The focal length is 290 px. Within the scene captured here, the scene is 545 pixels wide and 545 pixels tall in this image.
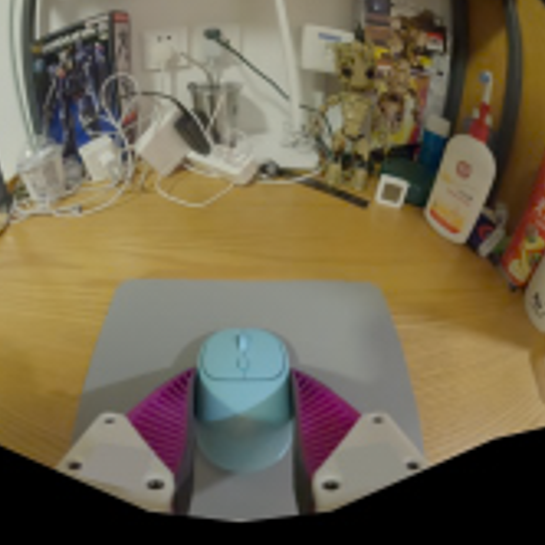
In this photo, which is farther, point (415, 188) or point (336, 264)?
point (415, 188)

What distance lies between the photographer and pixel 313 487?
6.5cm

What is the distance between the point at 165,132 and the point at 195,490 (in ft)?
1.60

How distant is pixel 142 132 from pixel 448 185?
1.875ft

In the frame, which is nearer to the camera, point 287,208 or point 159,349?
point 159,349

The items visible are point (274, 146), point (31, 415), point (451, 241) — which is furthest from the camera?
point (274, 146)

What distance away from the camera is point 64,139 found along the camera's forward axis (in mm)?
441

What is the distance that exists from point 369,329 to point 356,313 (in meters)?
0.02

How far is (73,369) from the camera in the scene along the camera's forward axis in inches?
8.35

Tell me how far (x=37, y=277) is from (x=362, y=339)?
1.304 ft

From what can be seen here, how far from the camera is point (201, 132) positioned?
42.2 cm

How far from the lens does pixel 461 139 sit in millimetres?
311

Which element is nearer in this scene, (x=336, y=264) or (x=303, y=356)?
(x=303, y=356)

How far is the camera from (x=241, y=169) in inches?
16.82

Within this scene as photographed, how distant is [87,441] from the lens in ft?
0.23

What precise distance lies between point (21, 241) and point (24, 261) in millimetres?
63

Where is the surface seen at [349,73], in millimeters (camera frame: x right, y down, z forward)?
(146, -342, 400)

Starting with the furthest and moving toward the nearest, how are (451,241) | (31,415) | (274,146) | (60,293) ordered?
(274,146)
(451,241)
(60,293)
(31,415)

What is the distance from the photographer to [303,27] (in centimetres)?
38.7

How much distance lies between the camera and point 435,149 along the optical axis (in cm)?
47.9

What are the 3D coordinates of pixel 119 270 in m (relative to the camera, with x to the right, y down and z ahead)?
(-0.180, -0.001, 0.307)

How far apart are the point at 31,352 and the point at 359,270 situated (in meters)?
0.39

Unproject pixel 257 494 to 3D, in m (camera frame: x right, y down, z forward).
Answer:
(-0.005, 0.161, 0.161)
